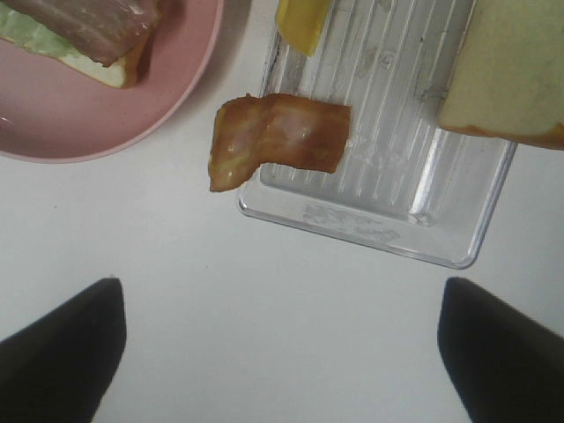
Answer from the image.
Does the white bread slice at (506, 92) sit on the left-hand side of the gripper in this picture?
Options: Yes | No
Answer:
No
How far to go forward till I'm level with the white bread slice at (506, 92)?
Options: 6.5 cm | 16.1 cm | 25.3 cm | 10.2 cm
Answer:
10.2 cm
